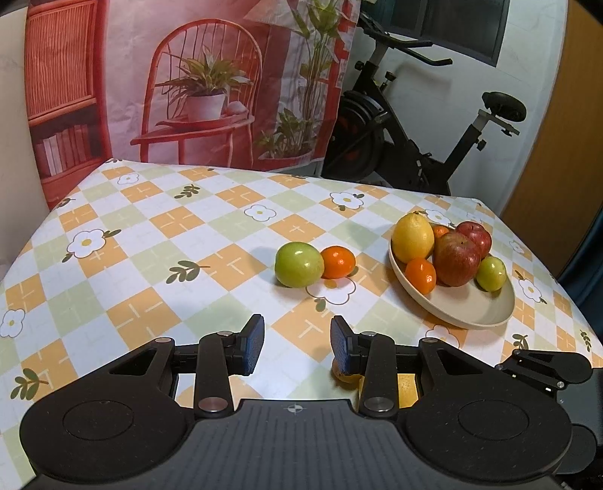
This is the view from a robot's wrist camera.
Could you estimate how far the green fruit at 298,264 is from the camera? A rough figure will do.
It's about 26 cm away.
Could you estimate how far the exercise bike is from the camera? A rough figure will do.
It's about 133 cm away.
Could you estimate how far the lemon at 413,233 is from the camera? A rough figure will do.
It's about 30 cm away.
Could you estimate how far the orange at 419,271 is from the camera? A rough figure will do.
It's about 29 cm away.
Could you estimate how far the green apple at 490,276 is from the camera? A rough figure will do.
It's about 30 cm away.
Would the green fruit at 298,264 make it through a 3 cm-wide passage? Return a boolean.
false
